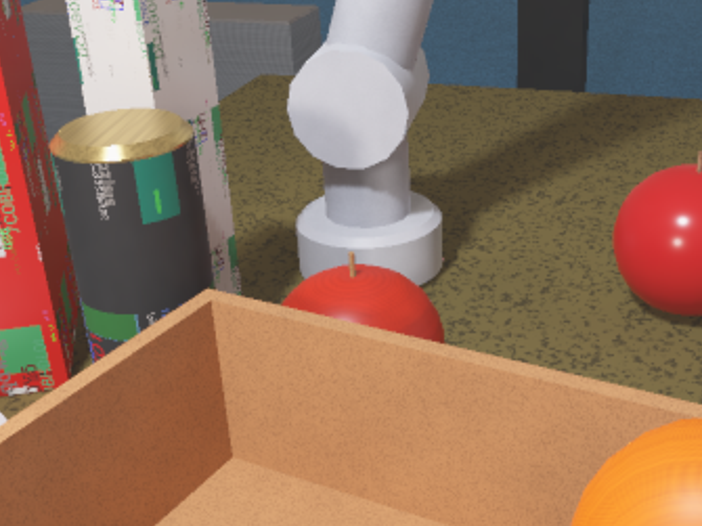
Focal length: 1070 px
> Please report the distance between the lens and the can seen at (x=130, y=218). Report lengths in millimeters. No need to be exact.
398 mm
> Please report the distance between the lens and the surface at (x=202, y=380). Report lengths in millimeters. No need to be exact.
411 mm
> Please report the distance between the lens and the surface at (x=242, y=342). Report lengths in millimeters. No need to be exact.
407 mm
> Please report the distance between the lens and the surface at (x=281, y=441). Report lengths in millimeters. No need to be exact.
418 mm
